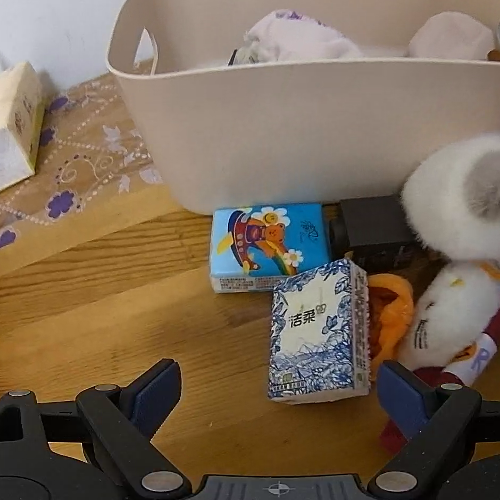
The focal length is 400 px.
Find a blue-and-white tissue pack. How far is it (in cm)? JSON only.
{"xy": [321, 308], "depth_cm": 18.4}
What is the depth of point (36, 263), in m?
0.247
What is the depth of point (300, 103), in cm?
16.3
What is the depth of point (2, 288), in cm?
23.9
